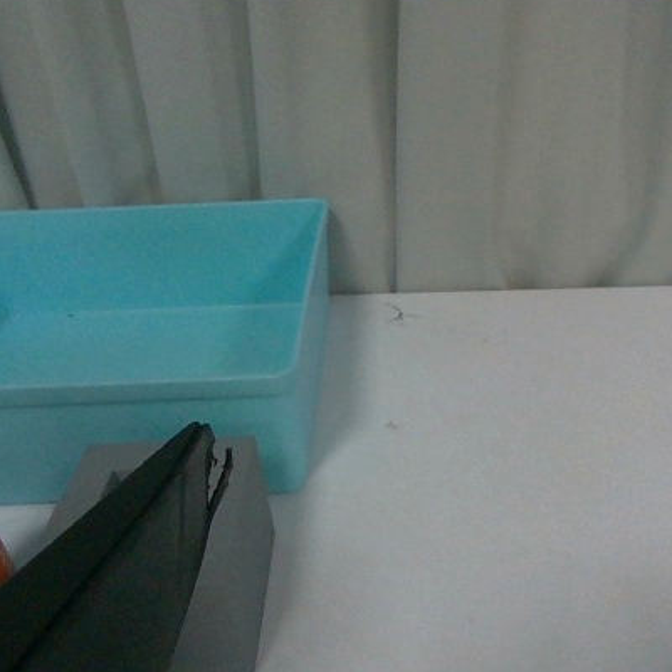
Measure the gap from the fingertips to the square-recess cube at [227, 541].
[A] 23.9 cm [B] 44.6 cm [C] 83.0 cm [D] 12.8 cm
A
